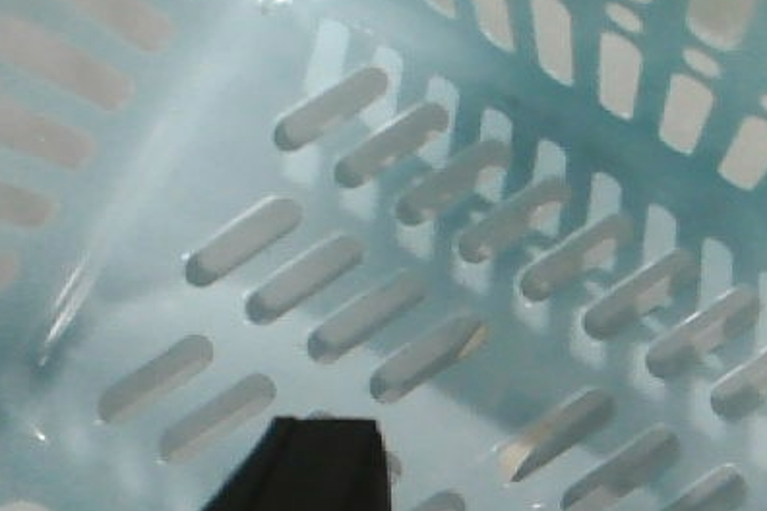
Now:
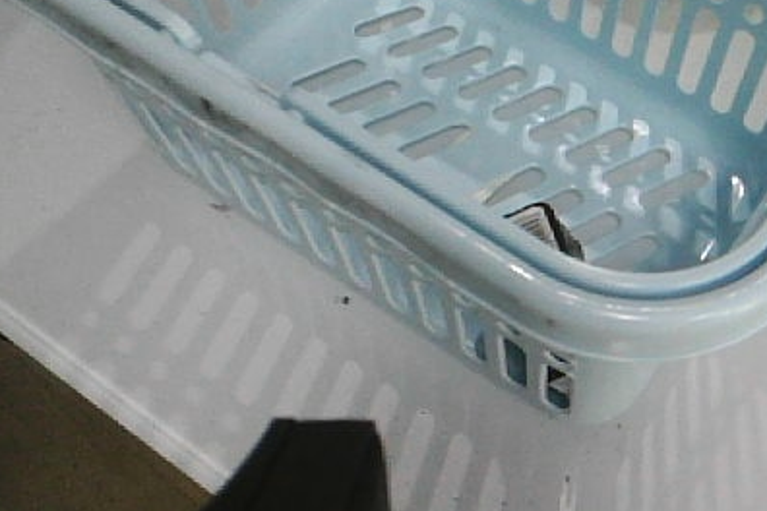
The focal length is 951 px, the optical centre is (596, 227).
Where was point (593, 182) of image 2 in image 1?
[697, 414]
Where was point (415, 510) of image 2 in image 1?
out of view
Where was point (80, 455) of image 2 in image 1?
hidden
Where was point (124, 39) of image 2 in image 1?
out of view
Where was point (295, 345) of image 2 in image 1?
out of view
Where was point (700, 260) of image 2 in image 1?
out of view
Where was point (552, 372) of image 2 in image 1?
out of view
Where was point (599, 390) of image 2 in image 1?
out of view
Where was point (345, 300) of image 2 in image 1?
out of view
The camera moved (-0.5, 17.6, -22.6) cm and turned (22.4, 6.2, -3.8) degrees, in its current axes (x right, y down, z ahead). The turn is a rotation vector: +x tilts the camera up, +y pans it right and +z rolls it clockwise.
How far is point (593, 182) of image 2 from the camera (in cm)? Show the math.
Same point in image 1: (697, 414)
Lens distortion: small
With the camera's turn undone = (697, 414) rotated by (-22.4, -6.2, 3.8) degrees = (572, 859)
Parallax in y = 859 - 182 = 677 px
Pixels from centre = 859 - 227 = 632 px
Depth = (focal length * move down - pixels from centre * move ahead) / parallax = (951 * 17.6 - 632 * (-22.6)) / 677 = (16737.6 - (-14283.2)) / 677 = 31020.8 / 677 = 45.8 cm
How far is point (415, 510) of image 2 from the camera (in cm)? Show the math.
Same point in image 1: out of view, so can't triangulate
Depth by eye ~ 38.4 cm
